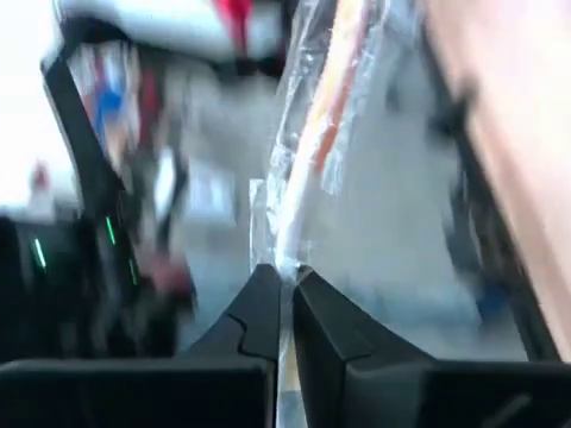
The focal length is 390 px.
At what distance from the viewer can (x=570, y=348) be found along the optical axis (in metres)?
0.287

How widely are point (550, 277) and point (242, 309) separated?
12.26 inches

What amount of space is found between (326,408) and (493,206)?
0.341 m

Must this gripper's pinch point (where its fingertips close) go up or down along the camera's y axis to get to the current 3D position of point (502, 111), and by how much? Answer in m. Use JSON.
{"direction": "up", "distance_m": 0.114}

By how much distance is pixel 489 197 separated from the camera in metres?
0.366

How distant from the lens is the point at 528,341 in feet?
1.016

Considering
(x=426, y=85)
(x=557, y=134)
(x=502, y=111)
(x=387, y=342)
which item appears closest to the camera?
(x=387, y=342)

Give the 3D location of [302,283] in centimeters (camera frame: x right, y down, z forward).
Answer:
(0.4, 1.6, 9.2)

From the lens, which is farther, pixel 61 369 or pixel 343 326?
pixel 343 326

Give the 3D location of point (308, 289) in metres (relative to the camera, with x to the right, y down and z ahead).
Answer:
(0.005, 0.017, 0.088)

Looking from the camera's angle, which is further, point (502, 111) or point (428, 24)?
point (428, 24)

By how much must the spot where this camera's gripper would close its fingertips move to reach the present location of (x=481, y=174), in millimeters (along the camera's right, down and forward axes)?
(182, -56, 269)

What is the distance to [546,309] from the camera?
305 millimetres

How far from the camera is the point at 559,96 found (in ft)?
1.099

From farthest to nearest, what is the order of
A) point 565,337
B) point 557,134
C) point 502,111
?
point 502,111
point 557,134
point 565,337

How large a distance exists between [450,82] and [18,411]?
0.479 metres

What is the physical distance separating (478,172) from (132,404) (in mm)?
402

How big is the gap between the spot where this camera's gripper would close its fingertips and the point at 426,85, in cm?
42.3

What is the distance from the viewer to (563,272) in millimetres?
302

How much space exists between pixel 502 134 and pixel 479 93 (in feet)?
0.190

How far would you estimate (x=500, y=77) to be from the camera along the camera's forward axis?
38.6cm

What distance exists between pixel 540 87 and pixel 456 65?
106 millimetres

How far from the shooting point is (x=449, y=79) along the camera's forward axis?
0.439 meters

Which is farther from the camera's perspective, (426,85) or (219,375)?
(426,85)

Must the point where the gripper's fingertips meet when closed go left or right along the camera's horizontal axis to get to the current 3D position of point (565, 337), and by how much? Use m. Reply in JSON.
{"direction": "right", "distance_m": 0.197}

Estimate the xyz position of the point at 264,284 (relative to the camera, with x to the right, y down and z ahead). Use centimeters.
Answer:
(-0.5, 1.6, 9.0)

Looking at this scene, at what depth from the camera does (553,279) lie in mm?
306
